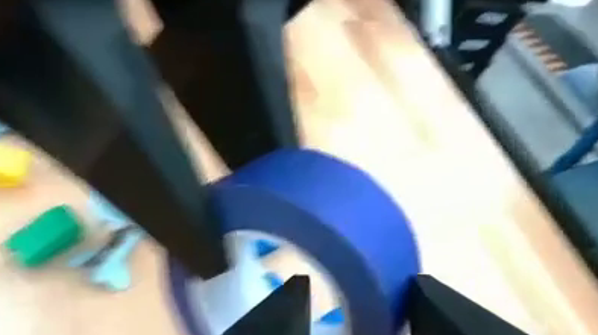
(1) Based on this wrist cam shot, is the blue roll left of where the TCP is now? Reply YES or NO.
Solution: YES
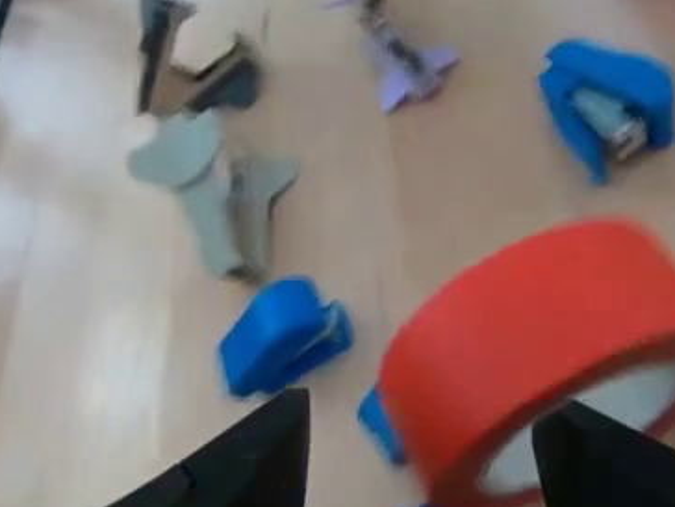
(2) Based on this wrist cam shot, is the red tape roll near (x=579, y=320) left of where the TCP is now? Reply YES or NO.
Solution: NO
